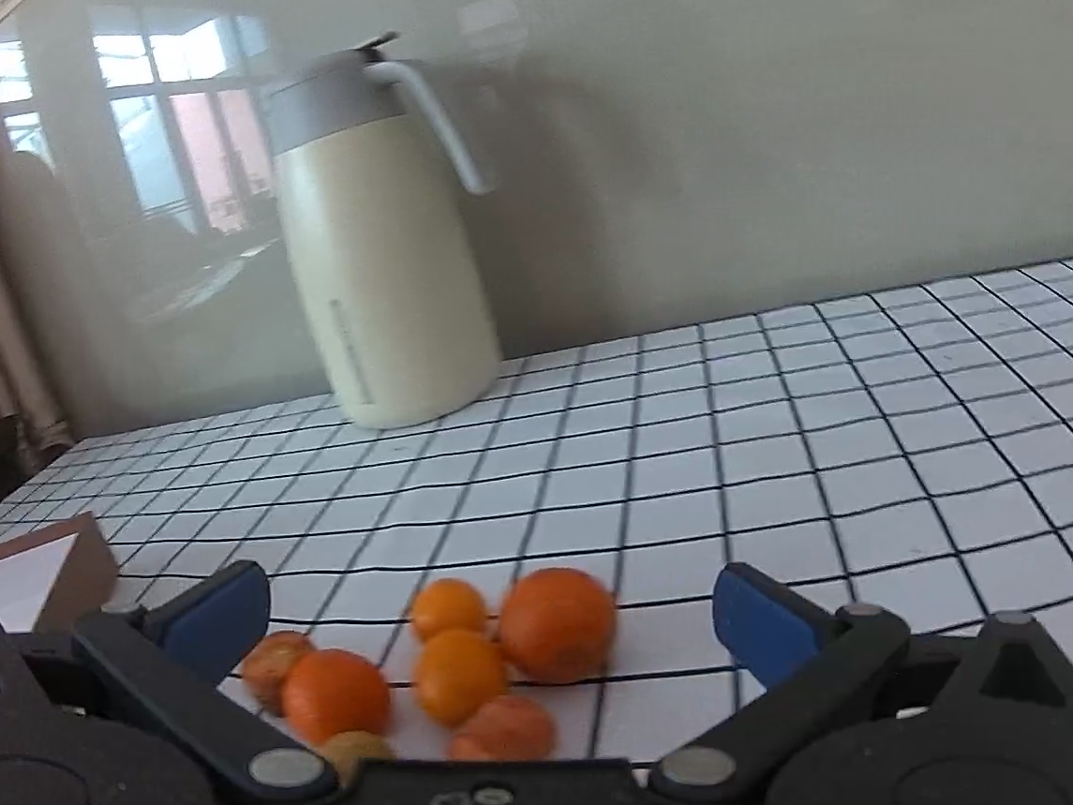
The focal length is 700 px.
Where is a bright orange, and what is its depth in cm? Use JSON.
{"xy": [556, 635], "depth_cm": 22.1}
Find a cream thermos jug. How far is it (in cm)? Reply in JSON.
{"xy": [373, 233], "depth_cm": 46.1}
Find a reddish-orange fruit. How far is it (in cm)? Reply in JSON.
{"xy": [462, 669], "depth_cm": 22.3}
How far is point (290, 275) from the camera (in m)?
0.638
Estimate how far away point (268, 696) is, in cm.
25.1
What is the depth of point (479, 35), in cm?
51.2
